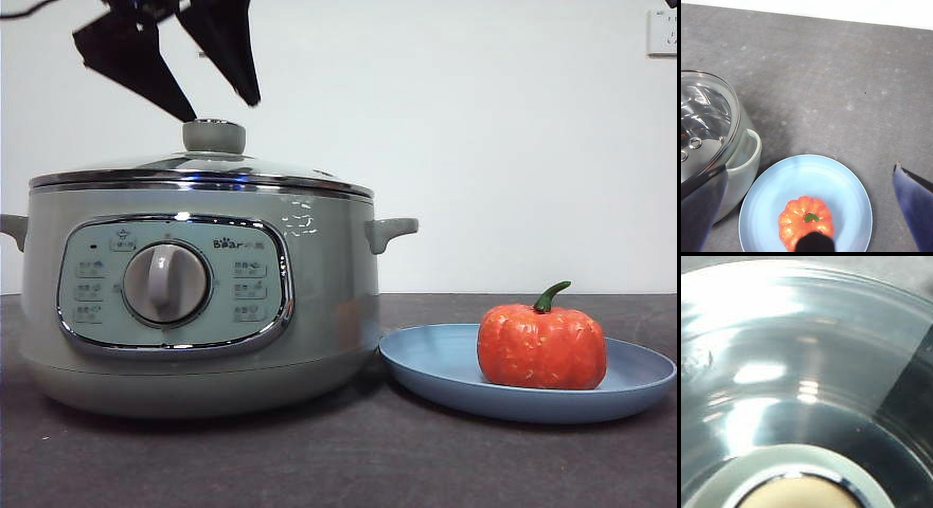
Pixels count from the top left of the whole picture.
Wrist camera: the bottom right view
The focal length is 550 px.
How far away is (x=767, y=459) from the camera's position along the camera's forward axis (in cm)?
15.2

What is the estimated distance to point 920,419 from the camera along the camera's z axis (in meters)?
0.246

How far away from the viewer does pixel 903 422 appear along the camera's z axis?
252 mm

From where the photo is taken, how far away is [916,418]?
9.72 inches

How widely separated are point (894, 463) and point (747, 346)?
86 millimetres

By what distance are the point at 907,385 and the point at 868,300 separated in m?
0.041

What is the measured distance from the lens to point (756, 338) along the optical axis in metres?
0.244

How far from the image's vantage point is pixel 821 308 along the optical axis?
239mm

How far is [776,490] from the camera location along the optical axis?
0.474ft

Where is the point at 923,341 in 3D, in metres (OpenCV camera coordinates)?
(0.050, -0.017, 0.236)

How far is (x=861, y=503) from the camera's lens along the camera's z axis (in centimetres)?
14.5

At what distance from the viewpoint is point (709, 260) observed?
39.3cm

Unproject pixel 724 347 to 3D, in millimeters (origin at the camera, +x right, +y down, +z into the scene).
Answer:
(-36, -15, 243)

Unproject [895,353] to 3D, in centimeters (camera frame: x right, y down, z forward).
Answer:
(3.9, -1.2, 24.3)
